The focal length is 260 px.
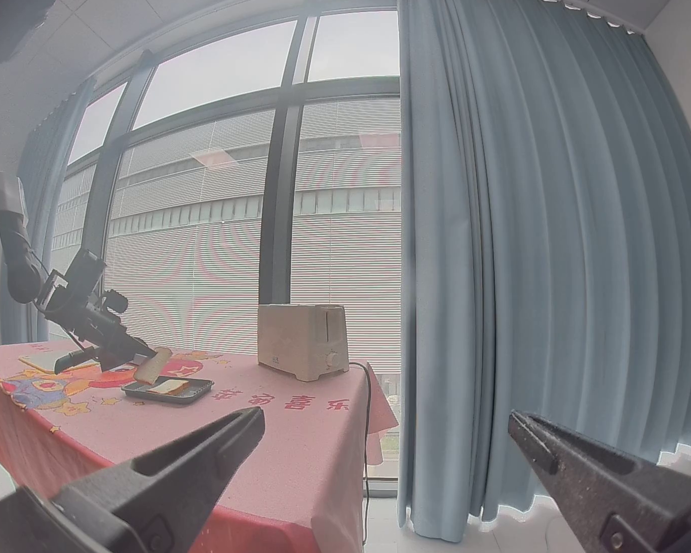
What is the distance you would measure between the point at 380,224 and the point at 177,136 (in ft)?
4.698

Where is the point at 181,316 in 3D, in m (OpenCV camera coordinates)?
(-0.875, 0.202, 1.310)

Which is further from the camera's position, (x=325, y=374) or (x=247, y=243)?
(x=247, y=243)

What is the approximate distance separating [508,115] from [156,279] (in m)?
1.917

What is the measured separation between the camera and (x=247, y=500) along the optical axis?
7.10 inches

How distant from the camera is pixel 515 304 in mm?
791

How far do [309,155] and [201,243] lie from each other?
0.707 metres

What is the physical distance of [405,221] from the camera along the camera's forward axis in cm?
88.8

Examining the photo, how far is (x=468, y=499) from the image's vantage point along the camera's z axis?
69.3 centimetres

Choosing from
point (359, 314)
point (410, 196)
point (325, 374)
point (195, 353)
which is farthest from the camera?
point (359, 314)

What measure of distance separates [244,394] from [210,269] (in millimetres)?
999

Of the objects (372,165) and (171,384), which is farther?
(372,165)

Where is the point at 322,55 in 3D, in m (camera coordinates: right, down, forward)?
(-0.177, -1.279, 1.279)

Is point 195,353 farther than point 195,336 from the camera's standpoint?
No

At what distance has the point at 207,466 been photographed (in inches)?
2.68

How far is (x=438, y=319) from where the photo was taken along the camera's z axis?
787 millimetres

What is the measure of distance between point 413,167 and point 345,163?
382 millimetres

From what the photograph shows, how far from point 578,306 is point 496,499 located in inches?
32.74

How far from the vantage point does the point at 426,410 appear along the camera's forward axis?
776mm

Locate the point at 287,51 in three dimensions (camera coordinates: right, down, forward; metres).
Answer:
(-0.406, -1.367, 1.332)

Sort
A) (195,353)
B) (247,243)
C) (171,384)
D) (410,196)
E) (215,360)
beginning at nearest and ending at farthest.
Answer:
(171,384), (215,360), (195,353), (410,196), (247,243)

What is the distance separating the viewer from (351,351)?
1086mm

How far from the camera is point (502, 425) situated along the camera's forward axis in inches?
29.05
